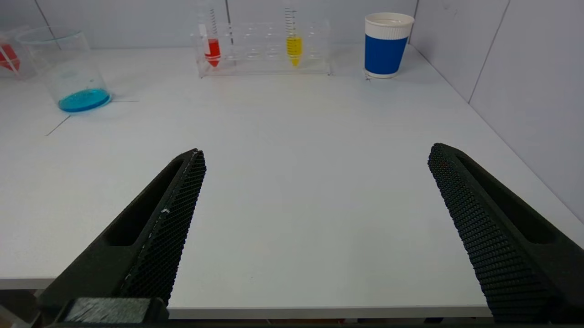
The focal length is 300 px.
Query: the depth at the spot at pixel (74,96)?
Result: 43.1 cm
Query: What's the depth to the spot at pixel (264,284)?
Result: 22.6 cm
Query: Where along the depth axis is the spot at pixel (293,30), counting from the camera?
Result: 50.6 cm
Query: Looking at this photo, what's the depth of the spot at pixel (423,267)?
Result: 23.4 cm
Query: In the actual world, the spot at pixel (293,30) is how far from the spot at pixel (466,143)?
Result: 32.9 cm
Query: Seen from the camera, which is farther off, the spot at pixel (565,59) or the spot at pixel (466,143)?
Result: The spot at pixel (466,143)
